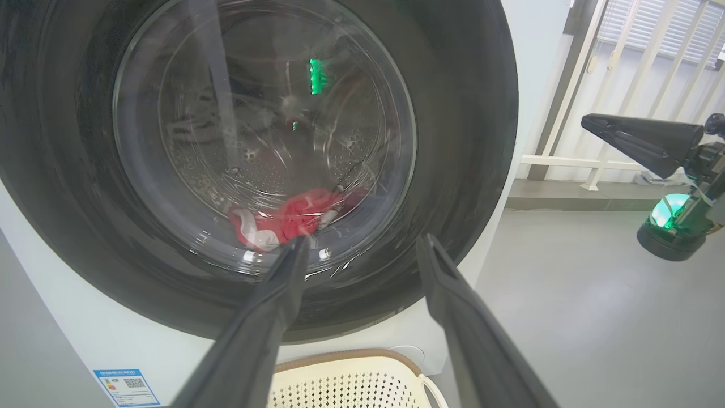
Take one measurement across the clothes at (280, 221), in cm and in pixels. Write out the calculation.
Physical size ≈ 14.1 cm
Endpoints: (236, 232), (337, 209)
Size in the image = √((337 - 236)² + (232 - 209)²) = 104 px
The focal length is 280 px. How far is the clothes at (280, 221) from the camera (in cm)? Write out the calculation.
Depth = focal length · physical size / size in the image = 280 · 14.1 / 104 = 38.0 cm
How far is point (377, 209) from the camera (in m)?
0.354
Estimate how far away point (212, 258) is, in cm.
33.6
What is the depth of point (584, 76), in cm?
116.4
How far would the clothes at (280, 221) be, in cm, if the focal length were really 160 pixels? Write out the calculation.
Depth = focal length · physical size / size in the image = 160 · 14.1 / 104 = 21.7 cm
